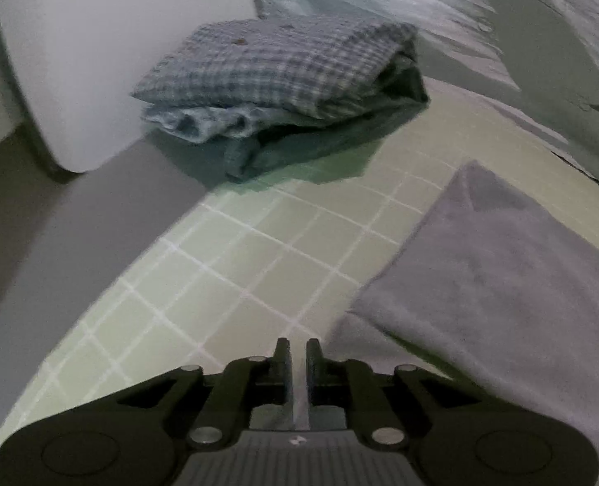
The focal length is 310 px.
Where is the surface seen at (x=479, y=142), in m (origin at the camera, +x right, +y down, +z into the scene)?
(0.225, -0.133, 0.327)

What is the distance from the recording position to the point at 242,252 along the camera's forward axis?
21.7 cm

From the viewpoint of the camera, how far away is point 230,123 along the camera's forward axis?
21.6cm

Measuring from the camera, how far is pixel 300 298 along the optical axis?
0.192m

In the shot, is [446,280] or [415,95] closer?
[446,280]

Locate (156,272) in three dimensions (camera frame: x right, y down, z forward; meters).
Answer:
(-0.104, 0.020, 0.208)

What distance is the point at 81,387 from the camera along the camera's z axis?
148 mm

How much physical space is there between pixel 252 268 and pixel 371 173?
0.144 metres

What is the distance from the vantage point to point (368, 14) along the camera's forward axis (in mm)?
382

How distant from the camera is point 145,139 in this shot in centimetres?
33.8

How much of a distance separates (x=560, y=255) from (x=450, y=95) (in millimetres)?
315

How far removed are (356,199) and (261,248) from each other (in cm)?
9.0

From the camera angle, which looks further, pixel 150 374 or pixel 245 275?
pixel 245 275

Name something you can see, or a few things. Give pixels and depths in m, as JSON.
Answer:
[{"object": "folded plaid shirt", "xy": [280, 76], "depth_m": 0.209}, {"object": "grey garment", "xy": [503, 287], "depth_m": 0.195}, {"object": "green grid mat", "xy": [256, 262], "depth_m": 0.211}]

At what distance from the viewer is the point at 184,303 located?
191mm

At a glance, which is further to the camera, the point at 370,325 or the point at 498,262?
the point at 498,262

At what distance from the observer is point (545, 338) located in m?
0.165

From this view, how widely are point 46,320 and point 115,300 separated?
0.245ft
